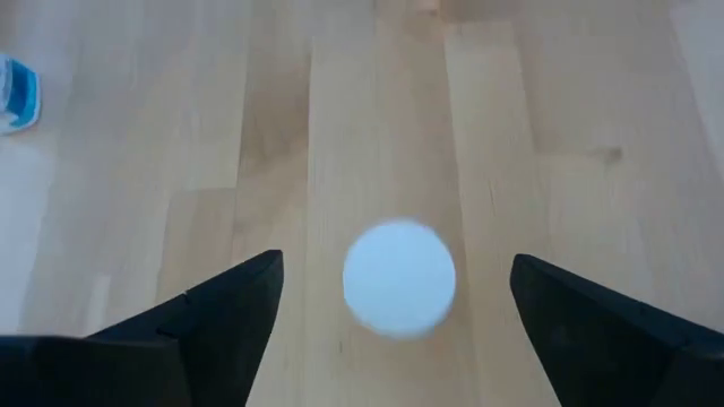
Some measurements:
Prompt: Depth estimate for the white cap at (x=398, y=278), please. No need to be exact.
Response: Close to 6in.

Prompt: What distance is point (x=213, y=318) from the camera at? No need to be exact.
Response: About 3in.

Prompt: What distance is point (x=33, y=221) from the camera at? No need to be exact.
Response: It's roughly 10in from the lens.

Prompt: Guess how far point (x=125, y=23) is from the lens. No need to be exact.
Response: Its depth is about 12in.

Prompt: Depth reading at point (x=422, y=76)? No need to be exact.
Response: Somewhere near 10in.

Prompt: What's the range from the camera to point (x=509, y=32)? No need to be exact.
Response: Maybe 10in.

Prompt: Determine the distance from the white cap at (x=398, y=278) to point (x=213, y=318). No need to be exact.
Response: Around 3in, point to point.

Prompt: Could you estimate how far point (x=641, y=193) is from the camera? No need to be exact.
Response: The depth is 8in.

